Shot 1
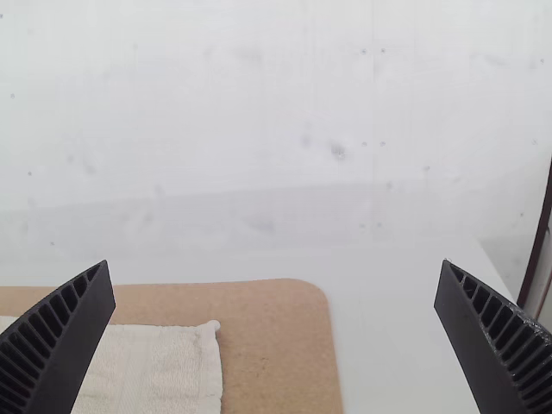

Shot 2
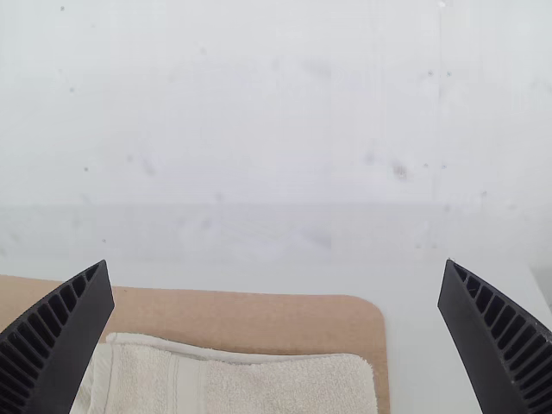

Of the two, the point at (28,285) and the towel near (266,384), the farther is the point at (28,285).
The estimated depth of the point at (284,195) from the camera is 77.2 cm.
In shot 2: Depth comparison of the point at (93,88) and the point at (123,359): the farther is the point at (93,88).
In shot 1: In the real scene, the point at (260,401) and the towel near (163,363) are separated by 9.0 cm, point to point.
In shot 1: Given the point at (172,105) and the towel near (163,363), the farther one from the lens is the point at (172,105).
